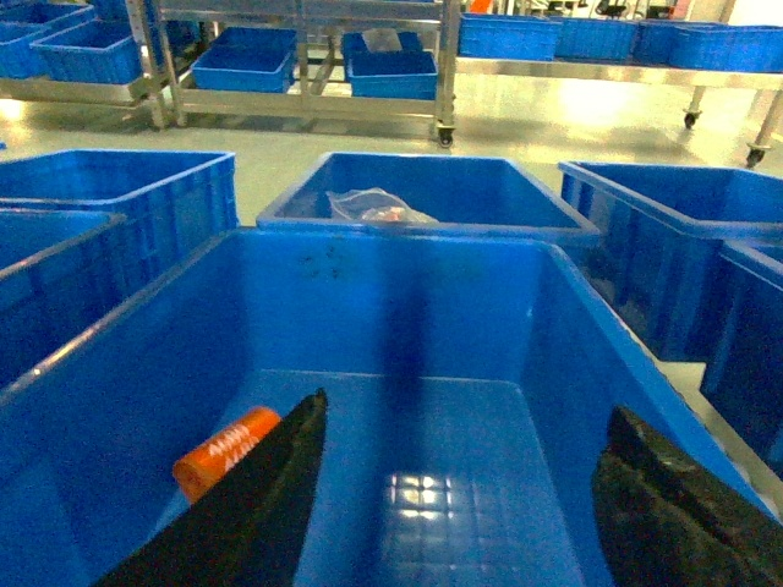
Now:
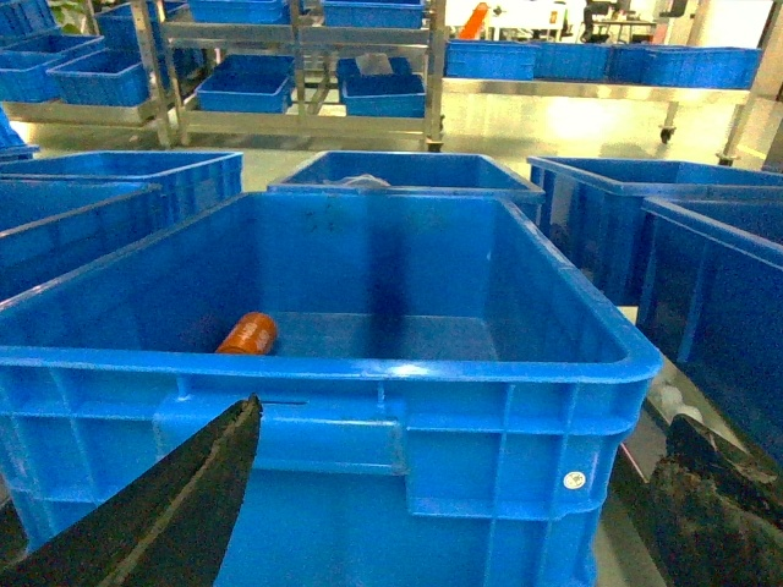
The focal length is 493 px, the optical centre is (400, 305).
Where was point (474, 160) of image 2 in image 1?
[499, 166]
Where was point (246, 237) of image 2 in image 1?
[230, 288]
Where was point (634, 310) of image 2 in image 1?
[699, 367]
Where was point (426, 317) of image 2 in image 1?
[450, 380]
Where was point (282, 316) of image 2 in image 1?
[274, 375]
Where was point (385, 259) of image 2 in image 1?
[402, 313]
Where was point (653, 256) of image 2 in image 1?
[734, 316]
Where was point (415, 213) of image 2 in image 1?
[440, 259]
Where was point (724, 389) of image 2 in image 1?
out of view
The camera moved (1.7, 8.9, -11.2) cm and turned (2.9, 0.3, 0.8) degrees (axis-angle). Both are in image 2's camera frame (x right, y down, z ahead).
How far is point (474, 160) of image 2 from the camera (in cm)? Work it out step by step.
Same point in image 1: (499, 166)
Lens distortion: small
With the camera's turn undone = (499, 166) rotated by (-2.9, -0.3, -0.8) degrees = (493, 191)
Shift in y = 191 - 160 = 31 px
Pixels from centre = 191 - 305 = -114 px
Depth = (focal length * move down - pixels from centre * move ahead) / shift = (493 * 8.9 - (-114) * (-11.2)) / 31 = (4387.7 - 1276.8) / 31 = 3110.9 / 31 = 100.4 cm
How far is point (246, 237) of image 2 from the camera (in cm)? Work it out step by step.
Same point in image 1: (230, 288)
Lens distortion: small
With the camera's turn undone = (230, 288) rotated by (-2.9, -0.3, -0.8) degrees = (227, 315)
Shift in y = 315 - 237 = 78 px
Pixels from centre = 315 - 305 = 10 px
Depth = (focal length * move down - pixels from centre * move ahead) / shift = (493 * 8.9 - 10 * (-11.2)) / 78 = (4387.7 - (-112)) / 78 = 4499.7 / 78 = 57.7 cm
